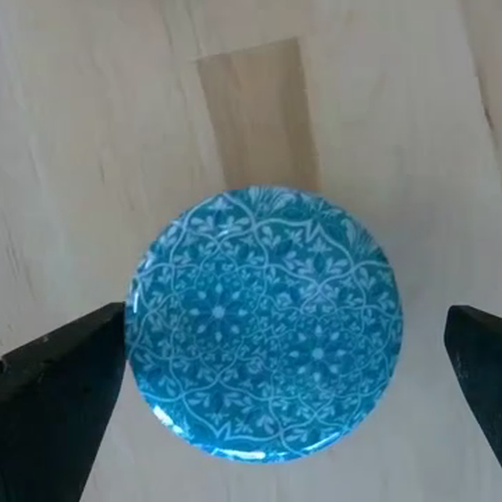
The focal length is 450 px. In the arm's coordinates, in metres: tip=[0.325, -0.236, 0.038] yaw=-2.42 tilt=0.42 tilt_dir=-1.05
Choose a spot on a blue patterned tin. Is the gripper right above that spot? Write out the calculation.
Blue patterned tin: pixel (267, 324)
Going straight down, the gripper lands at: (290, 334)
Gap right in the image ≈ -0.007 m
Gap up in the image ≈ 0.004 m
Image right, in the arm's axes = (cos(yaw), sin(yaw)) = (cos(-2.42), sin(-2.42)) = (-0.751, -0.661)
Image up, in the arm's axes = (-sin(yaw), cos(yaw)) = (0.661, -0.751)
Move = gap right · image right + gap up · image up = -0.007 · (-0.751, -0.661) + 0.004 · (0.661, -0.751) = (0.008, 0.002) m
New position = tip + move = (0.325, -0.236) + (0.008, 0.002) = (0.333, -0.234) m
Distance to move = √(0.008² + 0.002²) = 0.008 m
Lined up (within 0.02 m)? 0.008 < 0.02, so yes
